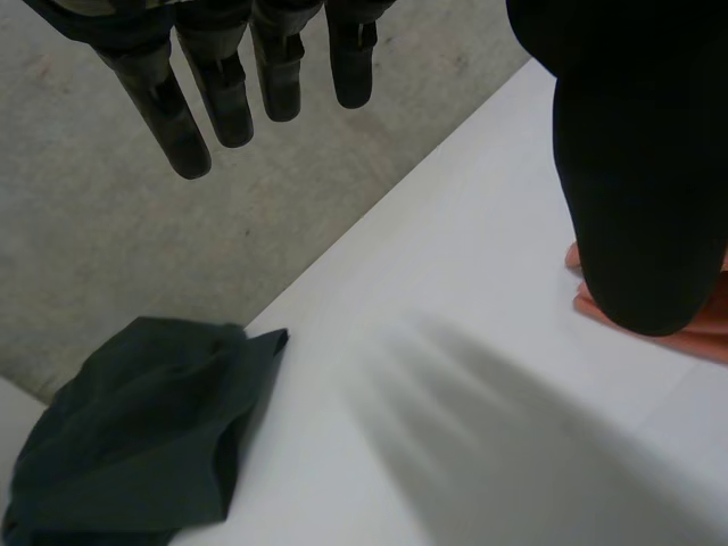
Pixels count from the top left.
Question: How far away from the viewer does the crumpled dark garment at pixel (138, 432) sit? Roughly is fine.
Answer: The crumpled dark garment at pixel (138, 432) appears at a camera distance of 38 cm.

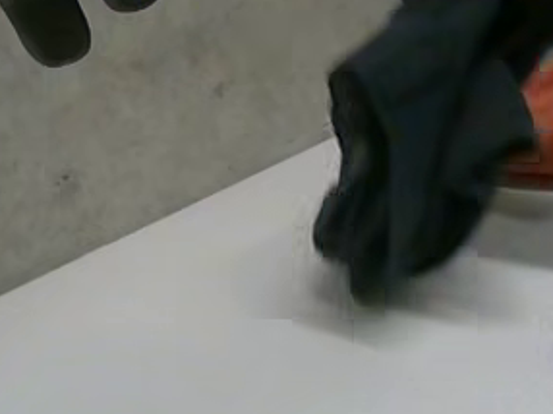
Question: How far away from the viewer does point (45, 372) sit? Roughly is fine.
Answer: Point (45, 372) appears at a camera distance of 54 cm.

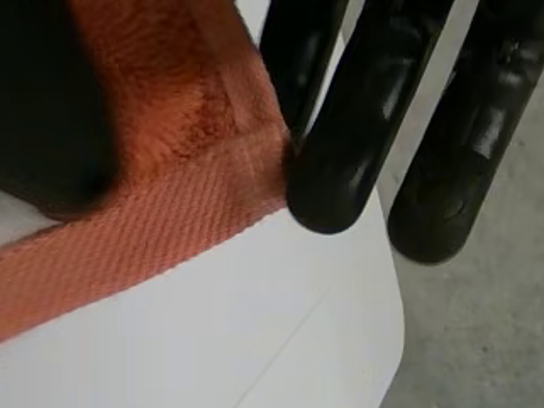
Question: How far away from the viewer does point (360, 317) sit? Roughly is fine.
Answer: Point (360, 317) appears at a camera distance of 52 cm.

